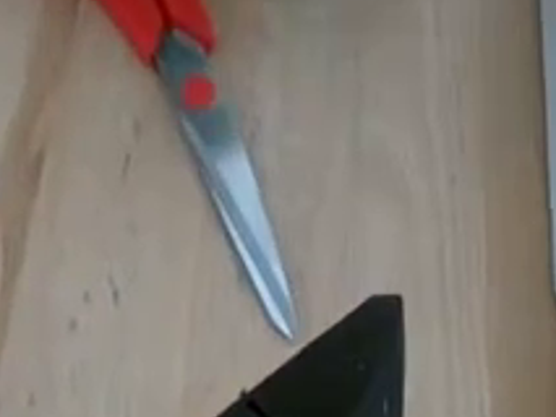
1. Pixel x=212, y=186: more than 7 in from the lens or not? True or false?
True
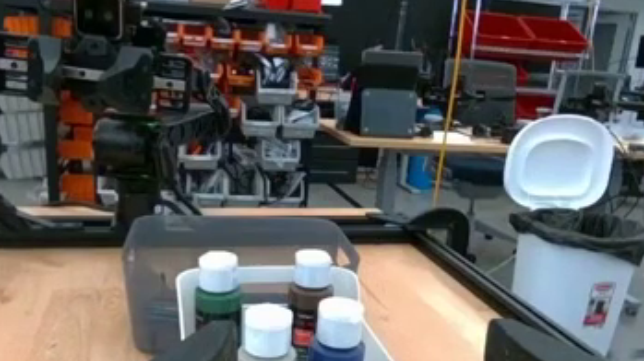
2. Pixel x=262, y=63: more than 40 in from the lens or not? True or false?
True
